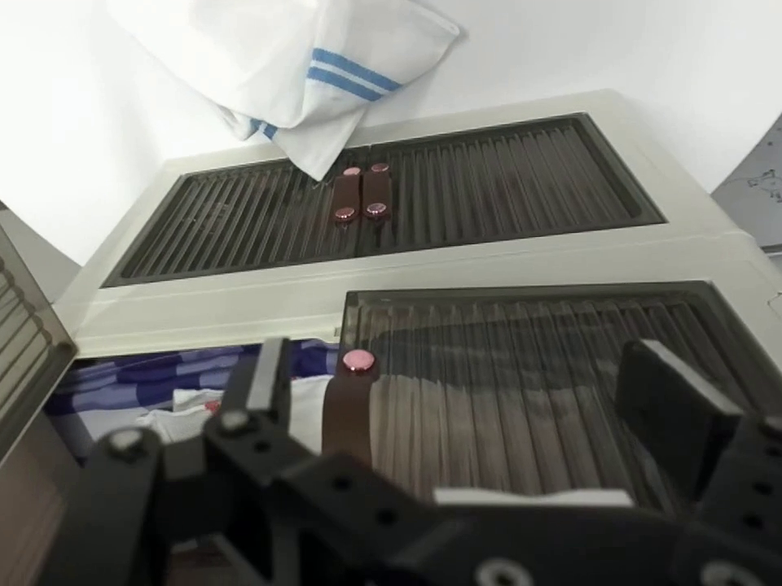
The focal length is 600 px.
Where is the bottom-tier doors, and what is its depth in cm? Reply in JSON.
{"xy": [510, 179], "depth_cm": 46.5}
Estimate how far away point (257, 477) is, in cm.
10.0
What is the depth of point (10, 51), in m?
0.614
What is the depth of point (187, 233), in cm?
50.5
